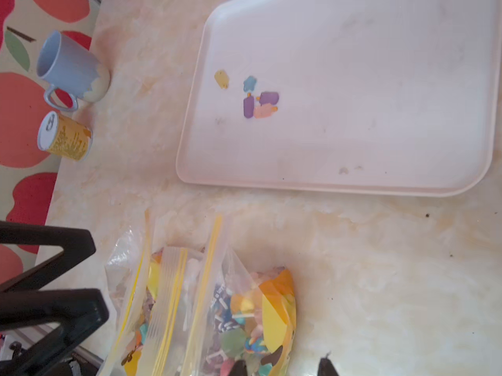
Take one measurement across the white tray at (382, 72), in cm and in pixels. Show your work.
Actual span ≈ 39.5 cm
Edges: (193, 83), (496, 99)
Span in the image = √((496 − 193)² + (99 − 83)²) = 303 px
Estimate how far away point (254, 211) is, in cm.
33.3
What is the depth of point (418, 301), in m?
0.236
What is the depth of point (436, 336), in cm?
22.6
